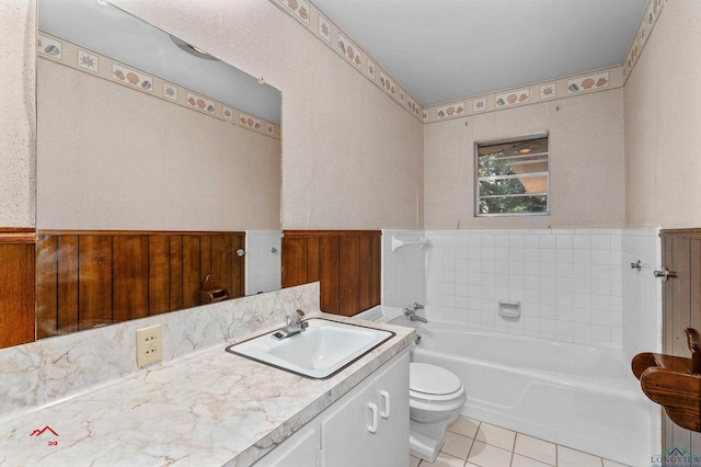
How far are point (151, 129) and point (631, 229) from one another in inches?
109

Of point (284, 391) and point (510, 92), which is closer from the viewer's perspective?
point (284, 391)

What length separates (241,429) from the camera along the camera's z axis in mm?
705

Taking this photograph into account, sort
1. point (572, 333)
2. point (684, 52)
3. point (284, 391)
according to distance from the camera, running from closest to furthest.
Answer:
1. point (284, 391)
2. point (684, 52)
3. point (572, 333)

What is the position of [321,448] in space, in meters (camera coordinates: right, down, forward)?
(-0.08, 0.58, 0.87)

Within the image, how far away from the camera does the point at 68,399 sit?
0.81 meters

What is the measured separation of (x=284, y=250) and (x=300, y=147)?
0.54m

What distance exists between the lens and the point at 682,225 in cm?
136

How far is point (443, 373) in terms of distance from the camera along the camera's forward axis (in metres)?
1.98

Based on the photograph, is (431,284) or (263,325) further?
(431,284)

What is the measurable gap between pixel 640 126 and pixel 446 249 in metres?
1.61

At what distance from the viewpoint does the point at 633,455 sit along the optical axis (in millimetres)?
1743

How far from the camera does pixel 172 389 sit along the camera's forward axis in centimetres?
88

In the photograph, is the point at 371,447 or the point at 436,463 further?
the point at 436,463

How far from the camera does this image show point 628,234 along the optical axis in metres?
2.19

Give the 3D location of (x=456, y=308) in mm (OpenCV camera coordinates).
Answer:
(997, 708, 3008)

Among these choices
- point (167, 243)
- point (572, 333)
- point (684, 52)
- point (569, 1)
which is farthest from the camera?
point (572, 333)

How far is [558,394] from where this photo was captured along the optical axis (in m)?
1.93

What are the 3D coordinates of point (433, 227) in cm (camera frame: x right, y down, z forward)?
(81, -6, 312)

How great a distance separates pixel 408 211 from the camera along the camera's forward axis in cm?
284

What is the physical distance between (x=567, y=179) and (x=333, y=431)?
2.67 meters

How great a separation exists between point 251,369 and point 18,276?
2.06ft

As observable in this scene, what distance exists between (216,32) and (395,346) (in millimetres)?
1414
